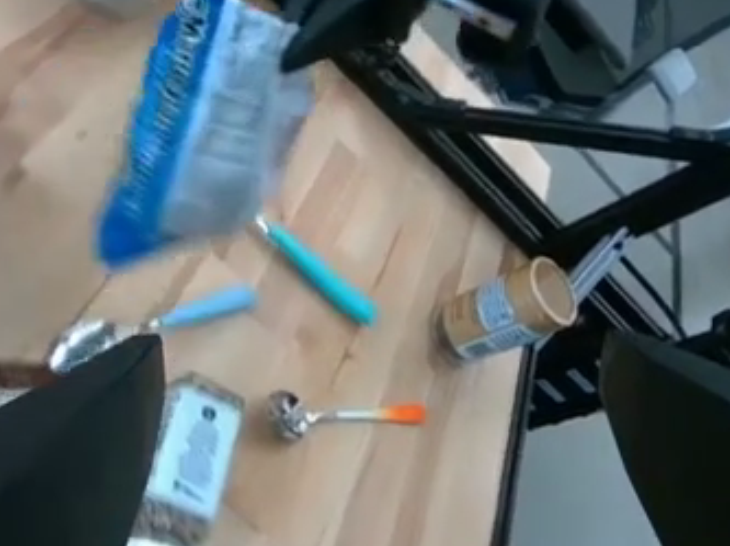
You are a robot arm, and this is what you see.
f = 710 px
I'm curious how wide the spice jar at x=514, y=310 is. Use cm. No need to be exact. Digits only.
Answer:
5
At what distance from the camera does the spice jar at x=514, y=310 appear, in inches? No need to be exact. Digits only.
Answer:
22
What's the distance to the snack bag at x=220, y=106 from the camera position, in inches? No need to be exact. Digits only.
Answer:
12
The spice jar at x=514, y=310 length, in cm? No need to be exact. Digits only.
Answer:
12
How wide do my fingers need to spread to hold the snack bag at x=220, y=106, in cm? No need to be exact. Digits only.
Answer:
8
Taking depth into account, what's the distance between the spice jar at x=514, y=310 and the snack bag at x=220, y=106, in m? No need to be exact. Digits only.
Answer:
0.34
